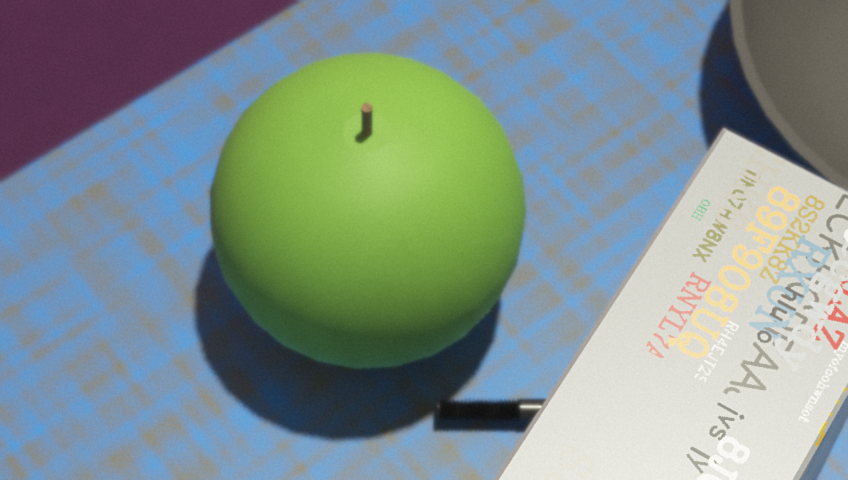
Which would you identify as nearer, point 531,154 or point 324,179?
point 324,179

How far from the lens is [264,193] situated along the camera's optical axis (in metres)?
0.444

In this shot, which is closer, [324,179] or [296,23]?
[324,179]

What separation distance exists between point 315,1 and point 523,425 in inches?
5.42

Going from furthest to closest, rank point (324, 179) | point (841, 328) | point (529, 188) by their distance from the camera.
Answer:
point (529, 188) → point (324, 179) → point (841, 328)

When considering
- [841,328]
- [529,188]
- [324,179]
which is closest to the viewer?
[841,328]

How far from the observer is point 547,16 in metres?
0.545

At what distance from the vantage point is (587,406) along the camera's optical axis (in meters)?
0.290

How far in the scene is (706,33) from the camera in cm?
54.3

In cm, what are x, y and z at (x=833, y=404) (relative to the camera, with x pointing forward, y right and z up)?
(29.0, 6.0, -2.4)

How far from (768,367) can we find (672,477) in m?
0.023

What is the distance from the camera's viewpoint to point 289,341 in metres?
0.461

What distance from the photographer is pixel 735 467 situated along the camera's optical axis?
28.5 centimetres

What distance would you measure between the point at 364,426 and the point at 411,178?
0.244ft

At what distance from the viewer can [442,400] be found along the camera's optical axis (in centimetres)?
48.2

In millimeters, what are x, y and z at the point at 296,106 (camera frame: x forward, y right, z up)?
(451, -29, 30)

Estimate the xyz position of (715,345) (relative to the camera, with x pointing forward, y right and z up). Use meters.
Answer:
(0.295, 0.043, -0.016)

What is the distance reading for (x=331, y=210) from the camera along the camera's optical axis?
0.438 meters

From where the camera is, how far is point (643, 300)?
0.298 m

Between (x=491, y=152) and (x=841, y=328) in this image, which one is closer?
(x=841, y=328)

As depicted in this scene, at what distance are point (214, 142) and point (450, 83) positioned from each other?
0.087 metres

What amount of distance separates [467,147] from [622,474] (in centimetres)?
17.4

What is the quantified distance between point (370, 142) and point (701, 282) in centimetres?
15.5
